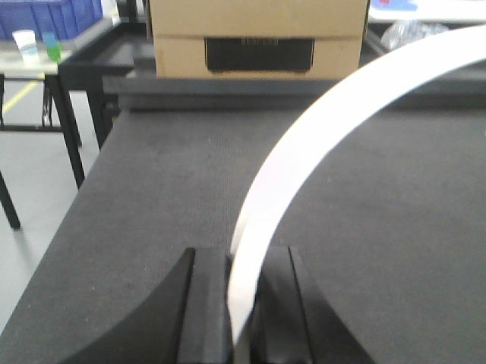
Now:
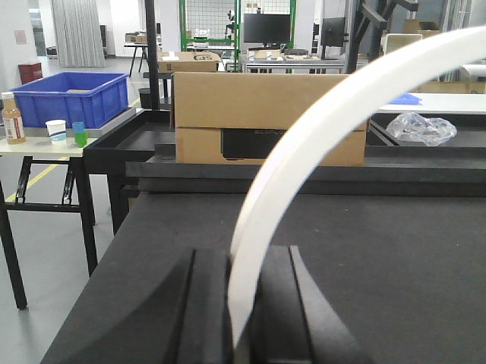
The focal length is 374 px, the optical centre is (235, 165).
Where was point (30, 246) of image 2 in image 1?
[16, 167]
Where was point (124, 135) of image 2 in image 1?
[100, 49]
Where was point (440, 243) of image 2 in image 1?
[431, 156]
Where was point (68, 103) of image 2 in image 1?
[35, 12]
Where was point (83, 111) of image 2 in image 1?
[53, 20]
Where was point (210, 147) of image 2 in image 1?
[193, 59]
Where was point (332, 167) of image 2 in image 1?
[322, 81]
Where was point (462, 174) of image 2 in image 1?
[458, 84]
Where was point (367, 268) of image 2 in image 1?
[356, 183]
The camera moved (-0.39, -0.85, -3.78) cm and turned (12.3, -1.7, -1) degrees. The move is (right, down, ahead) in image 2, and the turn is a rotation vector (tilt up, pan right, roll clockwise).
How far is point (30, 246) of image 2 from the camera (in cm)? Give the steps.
Same point in image 1: (16, 167)
Lens distortion: small
Without the rotation = (16, 167) rotated by (-12.3, 1.7, 1) degrees = (25, 244)
Shift in x = 25 − 30 = -5 px, too small to triangulate
Depth ≈ 205.5 cm
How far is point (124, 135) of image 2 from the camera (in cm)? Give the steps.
Same point in image 1: (100, 49)
Lens distortion: small
Without the rotation = (100, 49) rotated by (-12.3, 1.7, 1) degrees = (119, 131)
Shift in x = 119 − 124 = -5 px, too small to triangulate
Depth ≈ 161.8 cm
